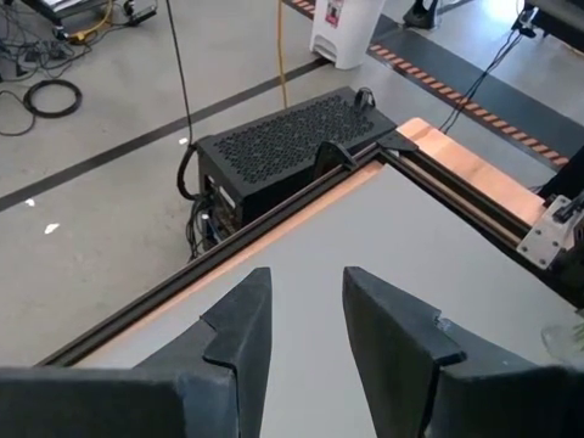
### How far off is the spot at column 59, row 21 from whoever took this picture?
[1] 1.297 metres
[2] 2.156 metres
2

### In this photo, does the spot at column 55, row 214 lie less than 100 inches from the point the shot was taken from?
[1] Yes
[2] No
1

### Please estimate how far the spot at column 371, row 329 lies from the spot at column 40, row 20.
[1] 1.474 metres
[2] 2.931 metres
2

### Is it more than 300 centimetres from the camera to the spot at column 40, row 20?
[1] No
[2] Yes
1

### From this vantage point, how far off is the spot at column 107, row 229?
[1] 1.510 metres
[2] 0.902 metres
1

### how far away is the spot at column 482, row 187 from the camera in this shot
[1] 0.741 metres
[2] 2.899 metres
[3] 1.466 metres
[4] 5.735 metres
1

